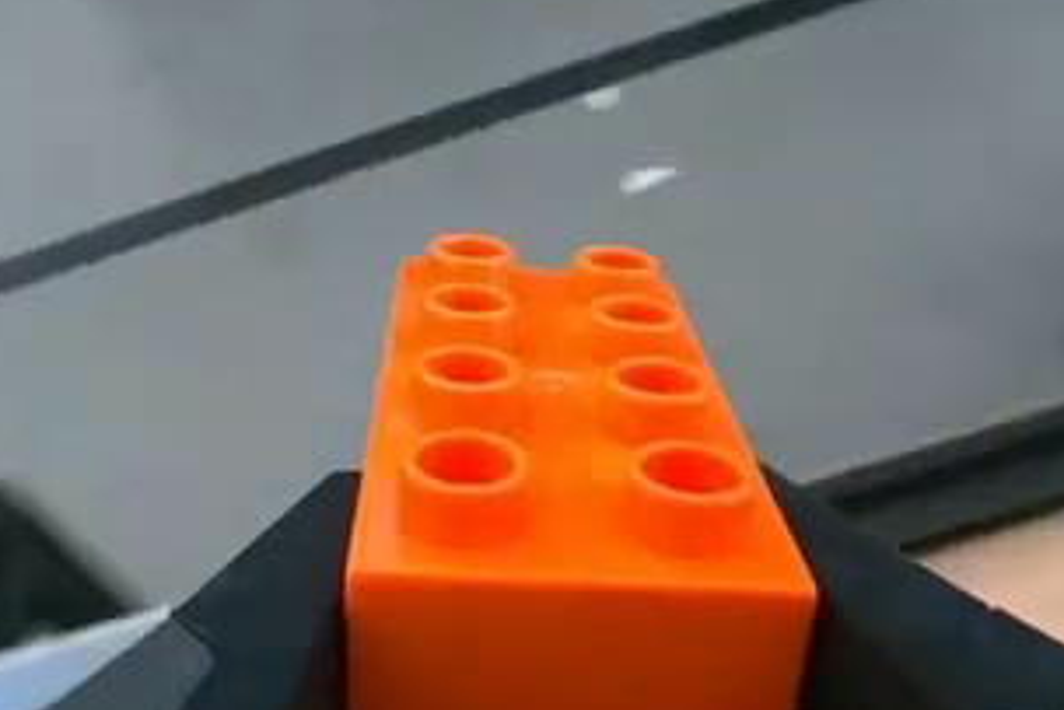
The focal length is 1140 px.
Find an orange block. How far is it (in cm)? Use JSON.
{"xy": [582, 599], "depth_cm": 7.6}
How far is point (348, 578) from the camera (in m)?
0.08
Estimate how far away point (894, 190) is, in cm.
137.9
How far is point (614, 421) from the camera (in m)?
0.09
